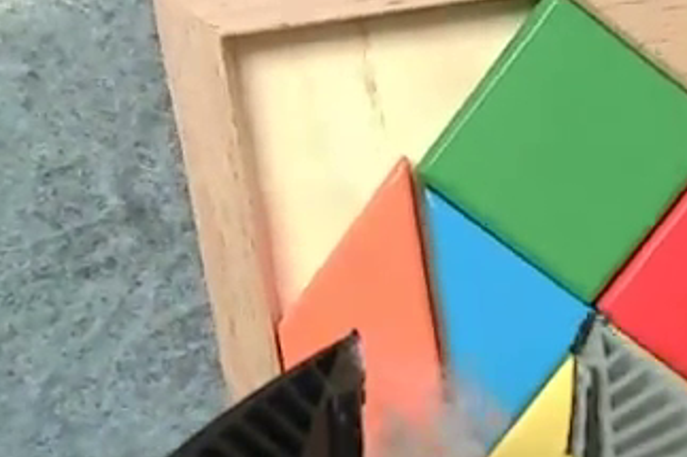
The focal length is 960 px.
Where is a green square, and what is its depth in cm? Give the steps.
Position in the image: (575, 145)
Edges: (502, 238), (641, 58)
Size in pixels = sqrt((641 - 502)**2 + (238 - 58)**2) = 227 px
Physical size ~ 3.5 cm
Distance = focal length * physical size / size in pixels = 960 * 3.5 / 227 = 14.8 cm
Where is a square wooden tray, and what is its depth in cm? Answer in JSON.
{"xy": [315, 71], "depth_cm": 15.5}
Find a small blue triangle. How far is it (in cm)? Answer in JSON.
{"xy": [509, 322], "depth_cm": 15.4}
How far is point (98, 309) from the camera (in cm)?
16.6
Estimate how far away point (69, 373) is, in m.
0.17
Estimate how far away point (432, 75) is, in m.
0.15
